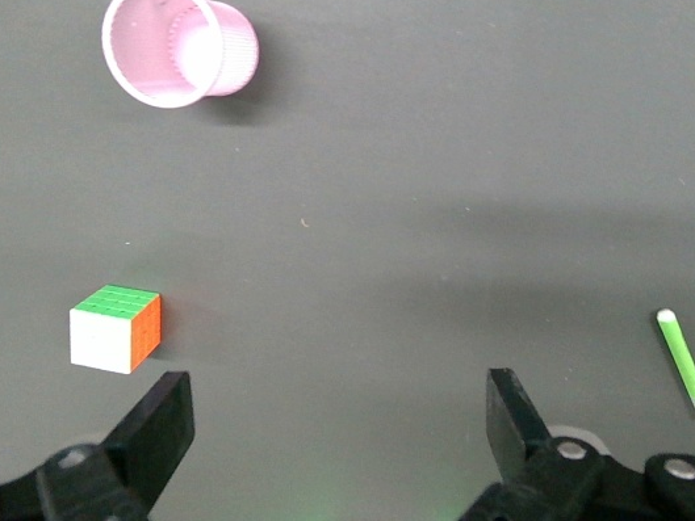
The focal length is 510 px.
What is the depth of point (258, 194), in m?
0.486
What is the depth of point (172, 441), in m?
0.137
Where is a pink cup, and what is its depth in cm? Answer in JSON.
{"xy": [174, 43], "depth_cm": 43.1}
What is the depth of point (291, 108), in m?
0.461
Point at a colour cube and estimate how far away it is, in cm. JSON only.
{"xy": [117, 327], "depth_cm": 47.4}
